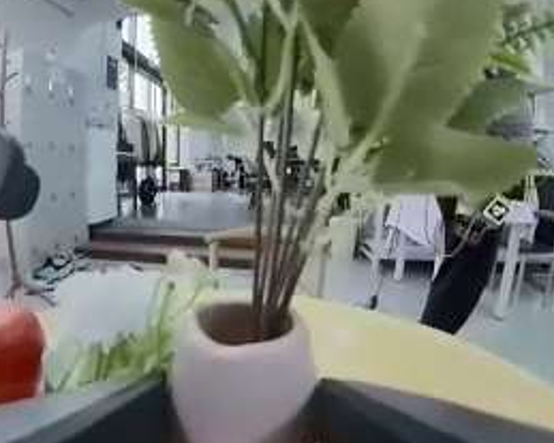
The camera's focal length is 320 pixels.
<question>If you measured from the camera, how much farther would the spot at [407, 272] be than the small pale pink vase seen at [238, 439]?
(1) 153 cm (2) 89 cm (3) 263 cm (4) 450 cm</question>
<answer>(3)</answer>
<question>Estimate the camera's range to the spot at [50, 16].
(1) 245 cm (2) 473 cm</question>
<answer>(1)</answer>
<question>Check whether the distance from the camera to the spot at [531, 247] is below 400 cm.
(1) Yes (2) No</question>
<answer>(1)</answer>
<question>At what distance from the camera does the spot at [52, 257] appear?
(1) 389 cm (2) 75 cm (3) 130 cm (4) 225 cm</question>
<answer>(4)</answer>
<question>Under 200 cm from the camera, the spot at [60, 204]?
(1) No (2) Yes</question>
<answer>(1)</answer>
<question>Please tell me the depth of the spot at [50, 242] as seen from the camera.
(1) 239 cm (2) 408 cm (3) 82 cm (4) 140 cm</question>
<answer>(1)</answer>
